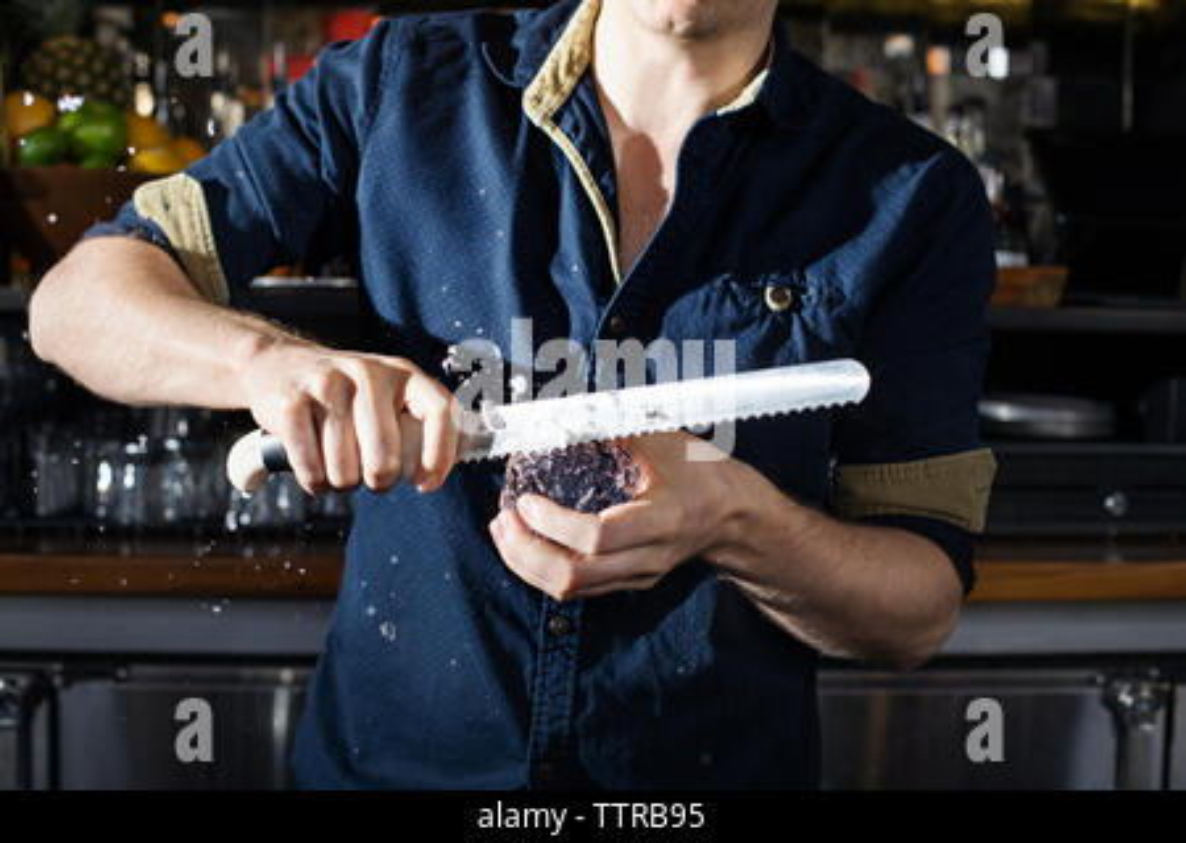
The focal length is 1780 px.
camera range to the knife:
1.0 m.
estimated 3D distance, point (554, 64) to the knife located at (607, 412):
0.5 m.
the white knife handle observed depth:
1.1 m.
point (554, 64) camera range:
1.4 m.
point (765, 167) distance from lens:
1.4 m.
camera depth of point (778, 330):
1.4 m.
the white knife handle located at (272, 457) → point (778, 330) length:
0.5 m.
camera-to-point (849, 335) distance:
1.4 m.
